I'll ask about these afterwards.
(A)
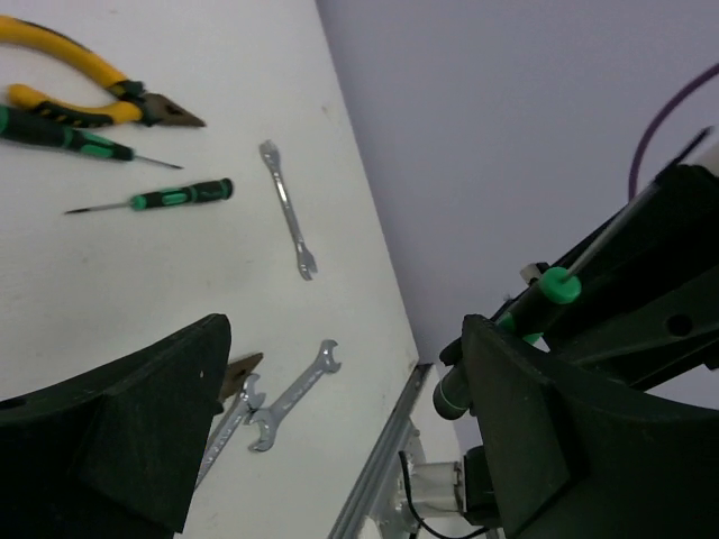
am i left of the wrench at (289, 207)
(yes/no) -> no
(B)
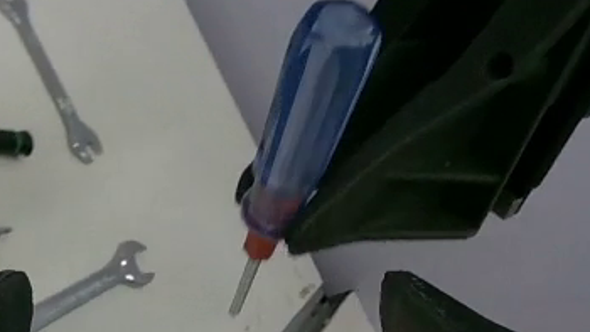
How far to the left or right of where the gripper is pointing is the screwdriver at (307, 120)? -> Taken left-right from the claw, the screwdriver at (307, 120) is located 24 millimetres to the right.
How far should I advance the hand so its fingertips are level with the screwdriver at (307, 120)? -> Along the gripper's pointing direction, the screwdriver at (307, 120) lies ahead of the fingertips by 33 millimetres.
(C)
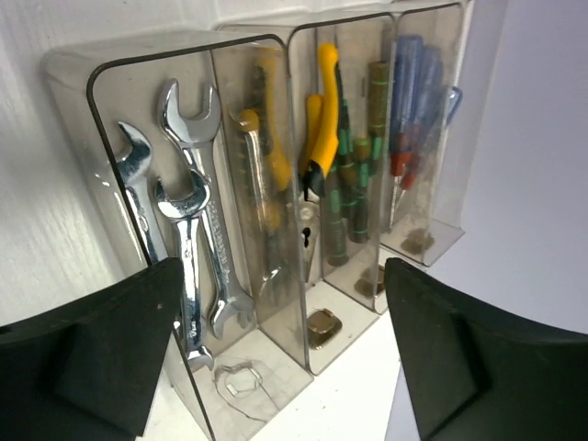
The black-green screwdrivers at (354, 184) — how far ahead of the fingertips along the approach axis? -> Projected onto the approach axis, the distance from the fingertips to the black-green screwdrivers at (354, 184) comes to 134 millimetres.
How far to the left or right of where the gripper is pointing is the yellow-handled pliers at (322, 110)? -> I need to move sideways to line up with the yellow-handled pliers at (322, 110), and the move is 23 millimetres to the right.
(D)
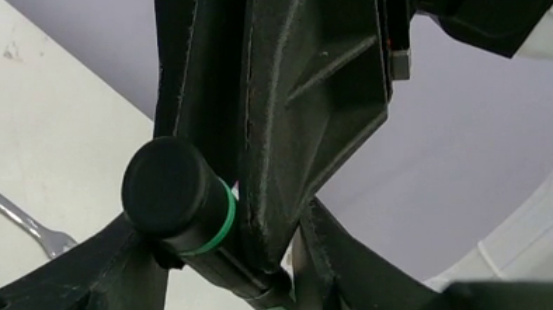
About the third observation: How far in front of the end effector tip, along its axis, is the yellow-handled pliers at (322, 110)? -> The along-axis distance from the fingertips to the yellow-handled pliers at (322, 110) works out to 124 millimetres.
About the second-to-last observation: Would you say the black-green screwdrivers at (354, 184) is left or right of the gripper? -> For alignment with the black-green screwdrivers at (354, 184), the direction of travel is right.
